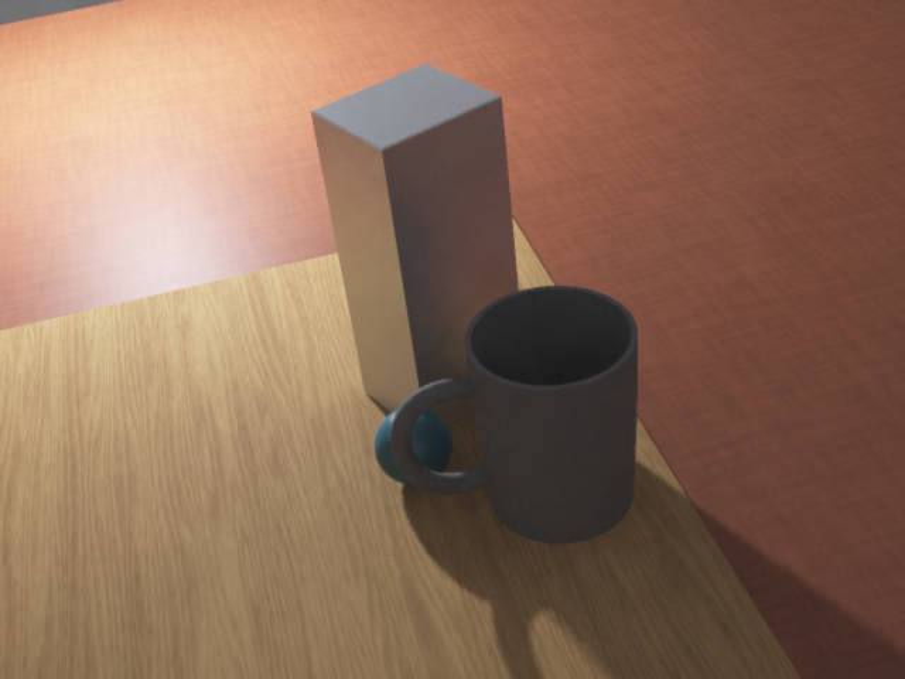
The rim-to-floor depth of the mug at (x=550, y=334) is 90mm.
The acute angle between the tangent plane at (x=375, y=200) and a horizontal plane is 90°.
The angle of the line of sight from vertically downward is 54°.
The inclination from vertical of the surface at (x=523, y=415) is 1°.
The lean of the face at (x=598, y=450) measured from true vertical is 2°.
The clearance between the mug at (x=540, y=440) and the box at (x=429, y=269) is 38mm.
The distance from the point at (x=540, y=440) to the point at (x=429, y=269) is 109mm.
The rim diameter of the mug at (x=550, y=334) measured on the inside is 72mm.
